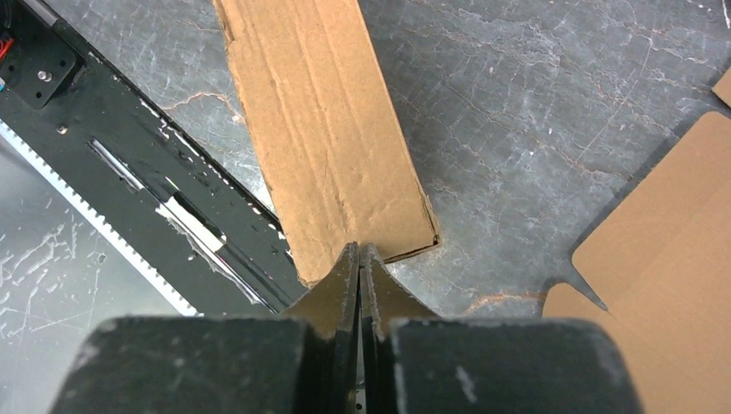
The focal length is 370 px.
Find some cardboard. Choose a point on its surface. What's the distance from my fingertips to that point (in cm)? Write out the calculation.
Where the fingertips would meet: at (359, 250), depth: about 15.0 cm
Cardboard: at (334, 157), depth: about 15.3 cm
Forward = object depth - fingertip depth = 15.3 - 15.0 = 0.3 cm
Right of the fingertips: about -1.1 cm
Down from the fingertips: about -3.8 cm
Total distance = sqrt(forward^2 + right^2 + down^2) = sqrt(0.3^2 + (-1.1)^2 + (-3.8)^2) = 4.0 cm
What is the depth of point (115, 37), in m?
0.362
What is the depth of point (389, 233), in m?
0.152
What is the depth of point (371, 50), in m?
0.151
